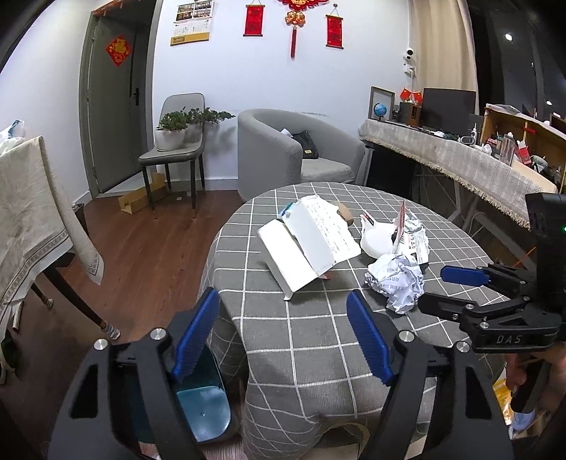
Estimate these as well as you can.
Not the length, the width: how wide is the box @ [301, 246]? Report lengths in centimetres. Use a full sentence.

The width of the box @ [301, 246] is 8.7 centimetres.

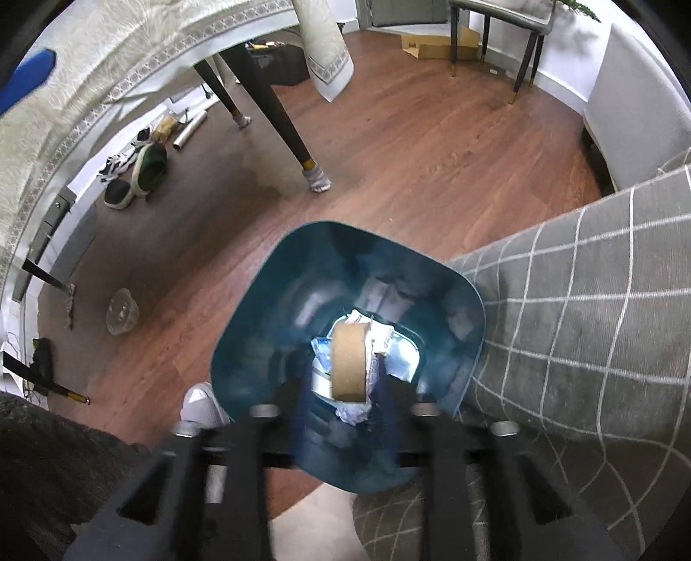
Not the length, the width: how wide is the brown cardboard roll? Report lengths in centimetres. Use a full sentence.

The width of the brown cardboard roll is 1.5 centimetres.

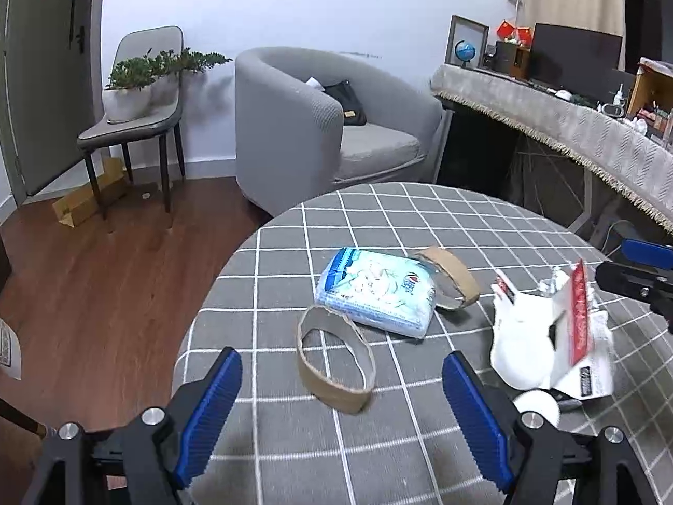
Not the length, the width: how wide is the blue tissue pack? Report lengths in centimetres. Use a full sentence.

The width of the blue tissue pack is 7.6 centimetres.

